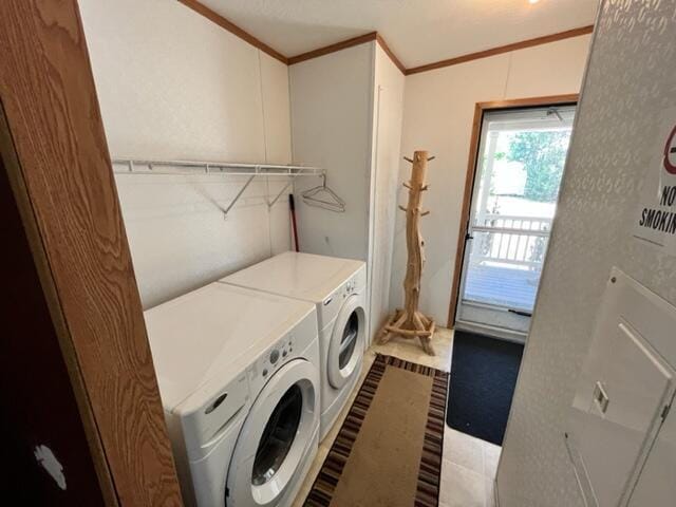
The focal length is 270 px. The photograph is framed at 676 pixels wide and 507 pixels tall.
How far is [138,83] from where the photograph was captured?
1.21m

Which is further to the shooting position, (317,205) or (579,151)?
(317,205)

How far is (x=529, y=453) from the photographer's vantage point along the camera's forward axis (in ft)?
3.09

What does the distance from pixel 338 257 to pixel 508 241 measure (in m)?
1.78

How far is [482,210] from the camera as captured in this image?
8.23ft

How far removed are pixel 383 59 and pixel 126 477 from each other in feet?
7.61

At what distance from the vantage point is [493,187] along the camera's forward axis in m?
2.42

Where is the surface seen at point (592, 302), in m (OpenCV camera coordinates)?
(0.62, 0.12, 0.66)

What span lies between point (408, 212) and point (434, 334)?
49.2 inches

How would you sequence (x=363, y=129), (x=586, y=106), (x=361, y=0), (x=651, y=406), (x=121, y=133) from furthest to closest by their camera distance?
(x=363, y=129), (x=361, y=0), (x=121, y=133), (x=586, y=106), (x=651, y=406)

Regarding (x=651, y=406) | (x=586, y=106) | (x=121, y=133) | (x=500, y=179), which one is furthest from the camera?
(x=500, y=179)

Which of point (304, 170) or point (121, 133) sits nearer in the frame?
point (121, 133)

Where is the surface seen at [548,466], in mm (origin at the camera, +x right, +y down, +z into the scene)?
(609, 615, 791)

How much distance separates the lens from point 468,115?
218cm

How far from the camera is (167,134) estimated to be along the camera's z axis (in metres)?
1.34

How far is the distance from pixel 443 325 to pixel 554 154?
5.74 feet

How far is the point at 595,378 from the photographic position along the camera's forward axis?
1.93 feet

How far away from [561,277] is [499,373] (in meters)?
1.72

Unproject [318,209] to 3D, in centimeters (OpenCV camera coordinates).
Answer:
(-16, -35, 221)

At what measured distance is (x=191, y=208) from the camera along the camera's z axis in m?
1.51

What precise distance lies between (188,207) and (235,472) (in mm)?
1238

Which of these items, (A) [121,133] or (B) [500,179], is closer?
(A) [121,133]

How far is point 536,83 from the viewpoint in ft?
6.35
